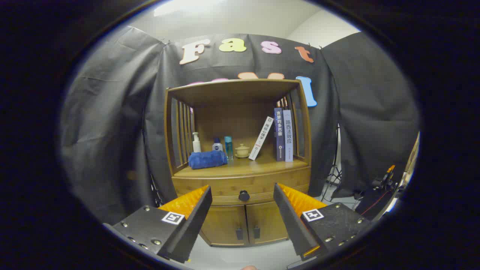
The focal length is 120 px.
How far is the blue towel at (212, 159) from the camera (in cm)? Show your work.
Physical span ≈ 17.4 cm
Opposite edges: (188, 161), (227, 158)
Span in pixels = √((227 - 188)² + (161 - 158)²) = 39 px
Distance = focal length · physical span / span in pixels = 120 · 17.4 / 39 = 53.5 cm
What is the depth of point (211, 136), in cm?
76.8
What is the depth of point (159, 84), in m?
0.698
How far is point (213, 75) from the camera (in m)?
0.783
